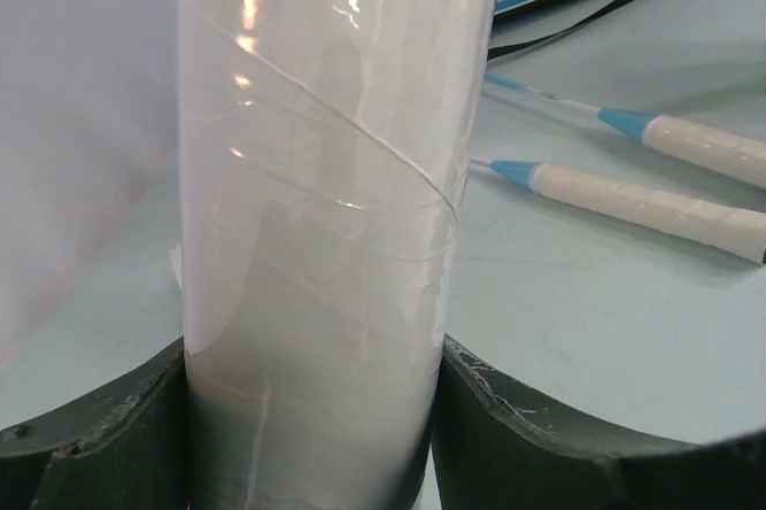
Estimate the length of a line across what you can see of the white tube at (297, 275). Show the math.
True size ≈ 5.1 cm
Opposite edges: (184, 275), (446, 275)
Size in the image = 446 − 184 = 262 px
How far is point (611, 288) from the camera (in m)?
0.328
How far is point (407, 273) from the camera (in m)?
0.089
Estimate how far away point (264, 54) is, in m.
0.076
